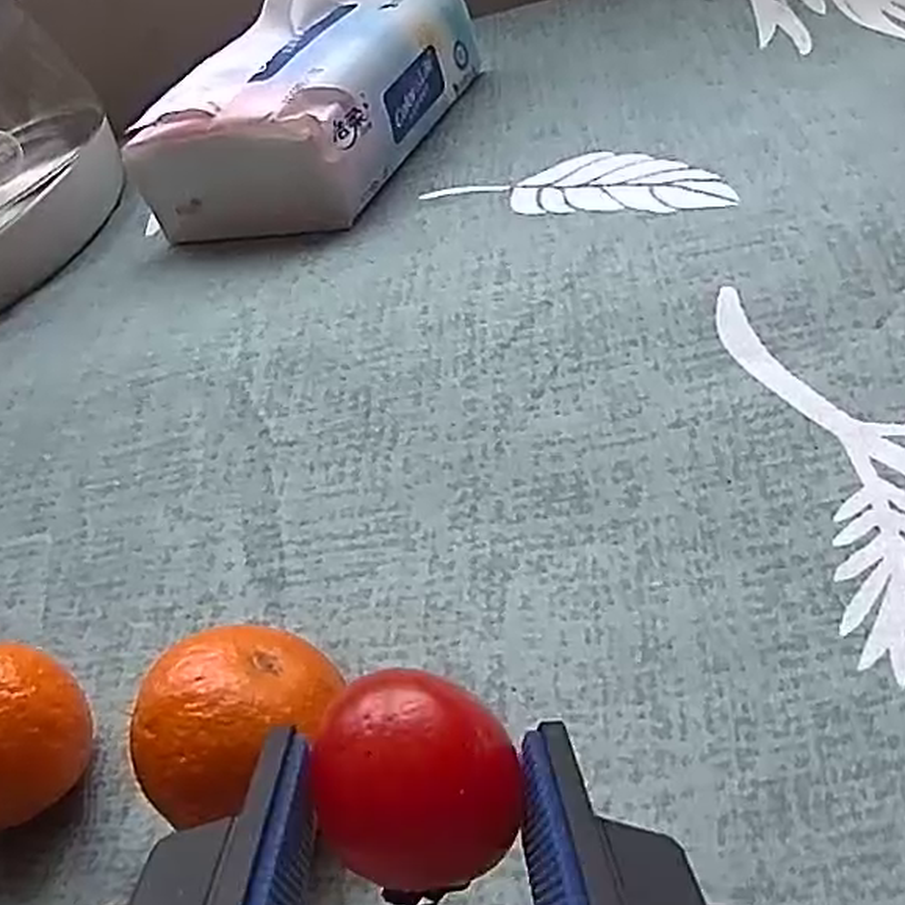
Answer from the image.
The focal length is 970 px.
> Which is the closer of the two, the orange at column 202, row 714 or the tissue pack at column 288, row 127? Reply in plain English.
The orange, it seems.
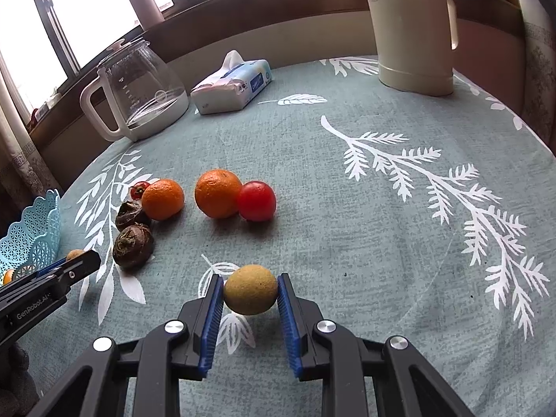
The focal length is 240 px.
> Which is the closer of the two, the tissue pack at column 227, row 90 or the yellow-brown round fruit at column 251, row 290? Reply in plain English.
The yellow-brown round fruit, it seems.
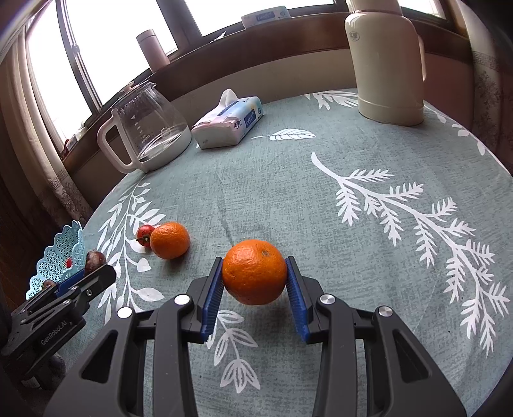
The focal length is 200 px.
> Which is the closer of the two, the cherry tomato at column 145, row 230 or the grey-green cloth at column 399, row 217? Reply in plain English.
The grey-green cloth, it seems.
